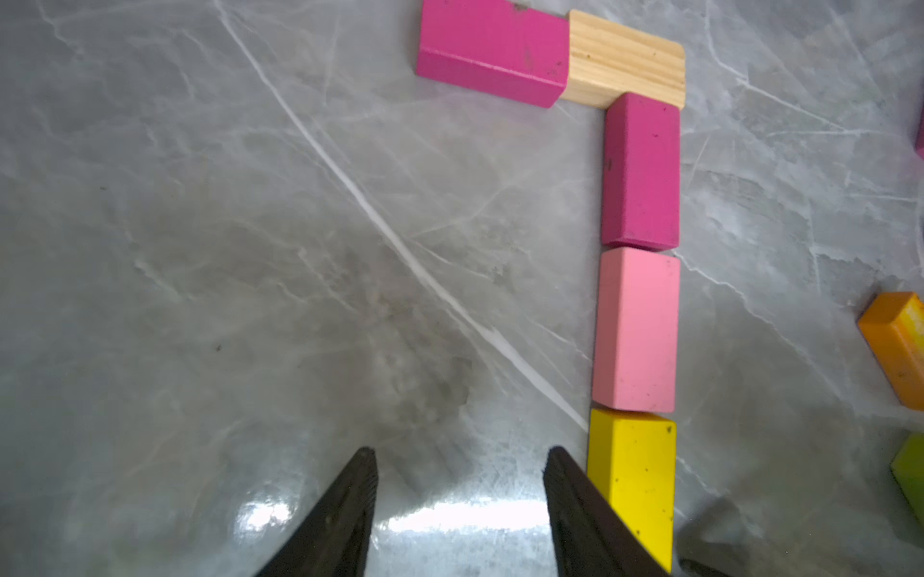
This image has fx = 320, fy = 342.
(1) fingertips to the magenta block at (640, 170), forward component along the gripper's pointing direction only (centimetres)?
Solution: 7.9 centimetres.
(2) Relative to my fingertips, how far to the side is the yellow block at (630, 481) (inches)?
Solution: Right by 2.6 inches.
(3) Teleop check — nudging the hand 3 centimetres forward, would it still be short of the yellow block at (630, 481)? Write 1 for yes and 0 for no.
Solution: 0
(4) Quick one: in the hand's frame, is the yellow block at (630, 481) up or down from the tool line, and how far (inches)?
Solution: Down by 1.3 inches.
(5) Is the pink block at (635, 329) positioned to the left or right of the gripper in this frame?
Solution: Right.
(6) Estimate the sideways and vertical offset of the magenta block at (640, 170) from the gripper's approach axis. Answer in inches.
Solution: Right by 3.0 inches / up by 2.6 inches.
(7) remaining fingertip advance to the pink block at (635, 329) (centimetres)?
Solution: 4.6 centimetres.
